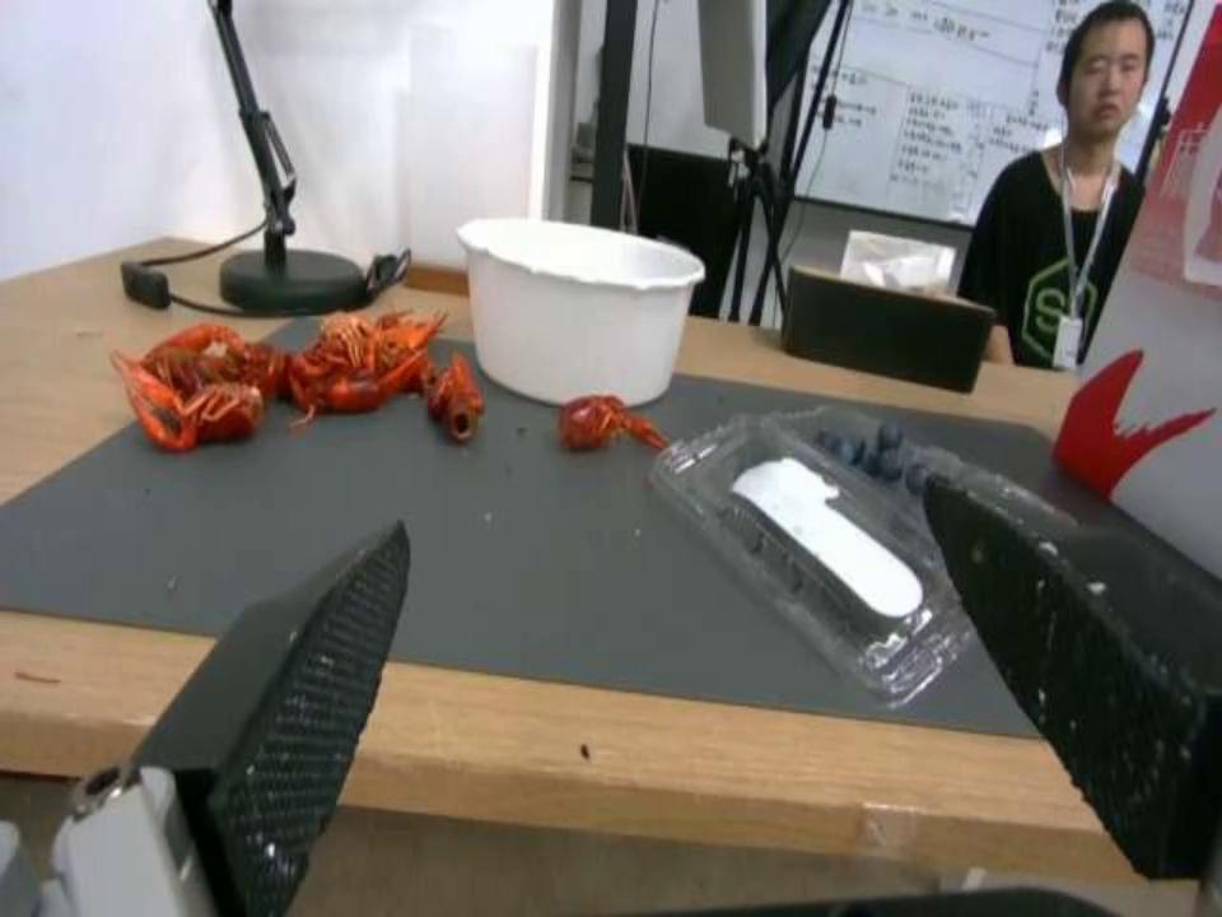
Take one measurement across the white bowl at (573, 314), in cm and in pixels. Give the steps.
Actual size ~ 18.0 cm
Edges: (471, 300), (681, 330)
Size in the image = sqrt((681 - 471)**2 + (330 - 300)**2) = 212 px
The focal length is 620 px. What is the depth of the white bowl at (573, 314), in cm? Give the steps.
Depth = focal length * actual size / size in the image = 620 * 18.0 / 212 = 52.6 cm
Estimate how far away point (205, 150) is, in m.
0.790
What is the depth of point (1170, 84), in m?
2.317
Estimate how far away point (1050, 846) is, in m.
0.244
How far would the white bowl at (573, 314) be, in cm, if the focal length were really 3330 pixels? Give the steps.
Depth = focal length * actual size / size in the image = 3330 * 18.0 / 212 = 282.7 cm
